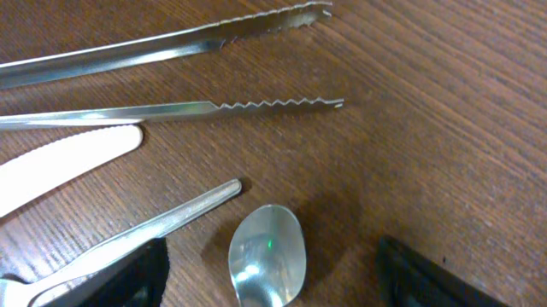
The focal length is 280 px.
the metal spoon at <20, 293> left/right of gripper: left
the white plastic knife at <40, 170> L/R of the jaws: left
remaining stroke from the fingertips to the metal spoon at <20, 293>: 0.7 centimetres
